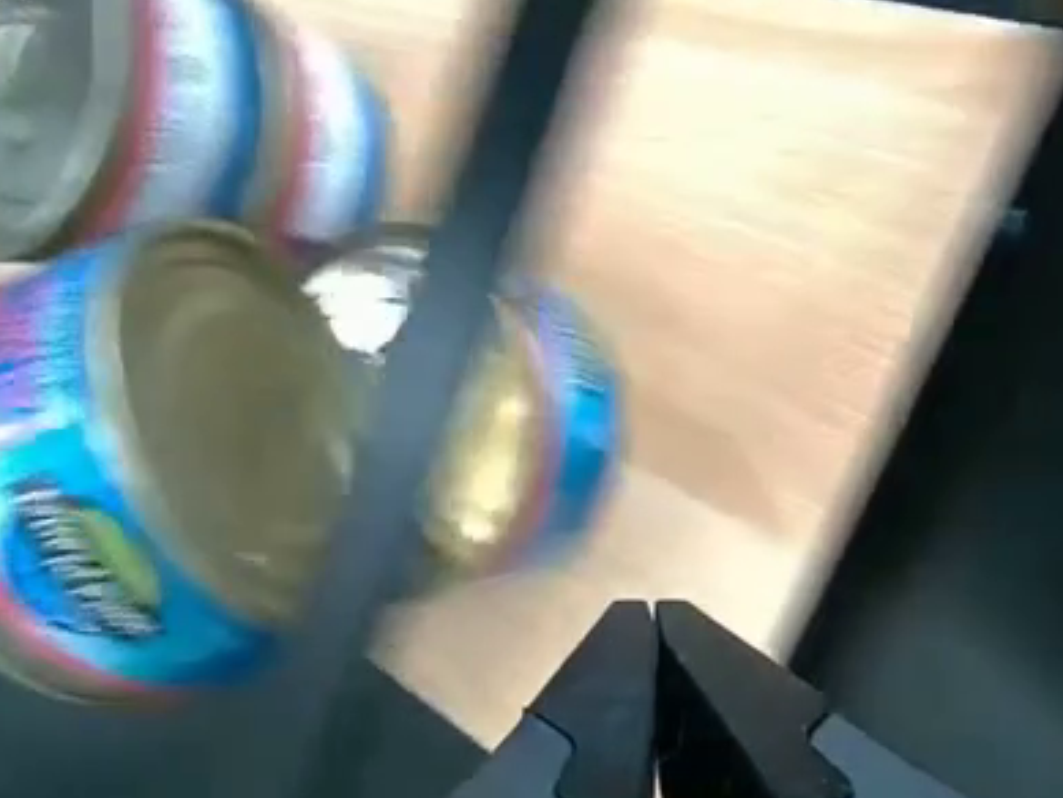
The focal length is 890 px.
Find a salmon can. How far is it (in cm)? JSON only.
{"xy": [127, 110], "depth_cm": 19.1}
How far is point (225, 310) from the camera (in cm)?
15.0
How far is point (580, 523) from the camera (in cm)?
20.7
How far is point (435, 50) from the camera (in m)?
0.25
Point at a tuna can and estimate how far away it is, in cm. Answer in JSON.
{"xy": [113, 405], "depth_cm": 13.3}
